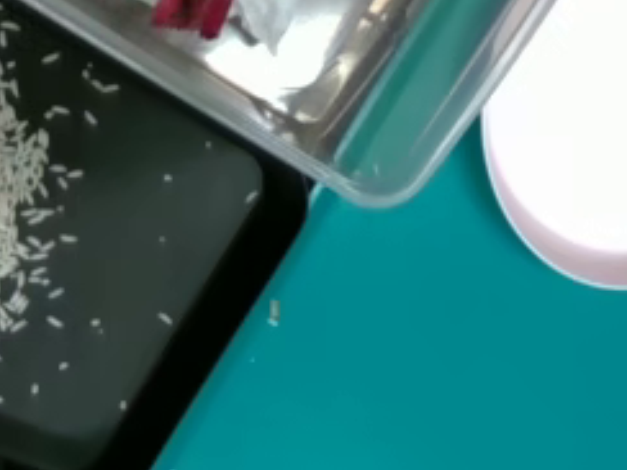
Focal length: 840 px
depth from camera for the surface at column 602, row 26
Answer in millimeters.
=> Somewhere near 386 millimeters.
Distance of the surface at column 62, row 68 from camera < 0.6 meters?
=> Yes.
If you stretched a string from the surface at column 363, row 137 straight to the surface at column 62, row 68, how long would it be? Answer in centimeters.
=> About 12.4 centimeters.
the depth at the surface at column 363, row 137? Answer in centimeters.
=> The depth is 35.4 centimeters.
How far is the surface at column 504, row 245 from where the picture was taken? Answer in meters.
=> It's 0.412 meters away.
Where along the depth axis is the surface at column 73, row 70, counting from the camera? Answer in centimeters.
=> Somewhere near 34.6 centimeters.
